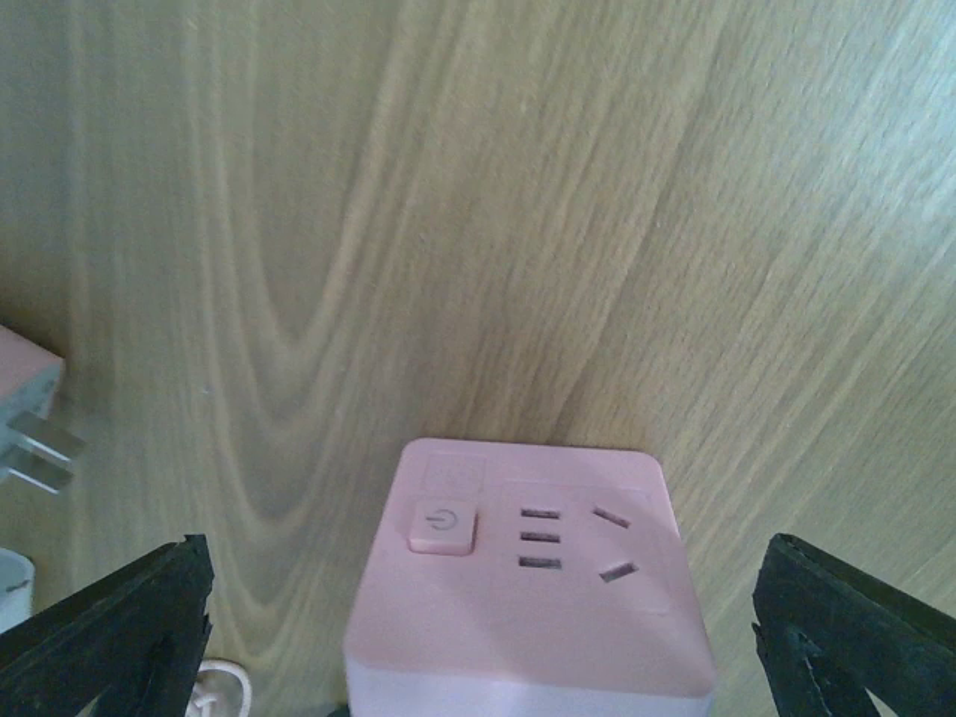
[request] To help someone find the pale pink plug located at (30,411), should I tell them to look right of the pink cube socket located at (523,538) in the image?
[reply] no
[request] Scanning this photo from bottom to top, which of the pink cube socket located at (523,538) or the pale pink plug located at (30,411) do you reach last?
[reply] the pale pink plug
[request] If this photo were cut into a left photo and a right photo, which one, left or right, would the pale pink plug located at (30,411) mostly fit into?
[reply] left
